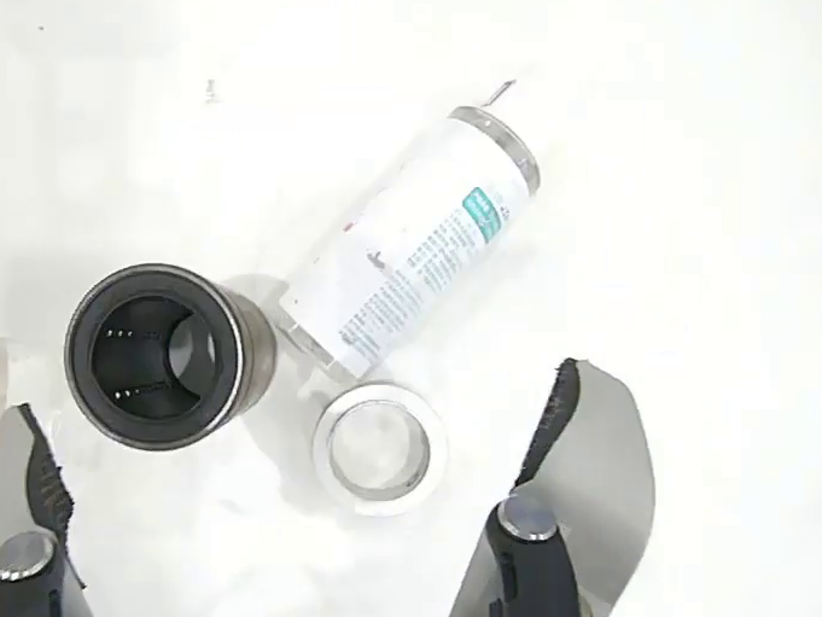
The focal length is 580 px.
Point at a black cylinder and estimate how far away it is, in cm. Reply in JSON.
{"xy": [158, 335], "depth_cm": 19.7}
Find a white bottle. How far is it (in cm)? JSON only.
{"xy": [368, 285], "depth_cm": 18.4}
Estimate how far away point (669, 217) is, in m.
0.210
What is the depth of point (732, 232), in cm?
20.8
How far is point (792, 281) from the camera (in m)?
0.207
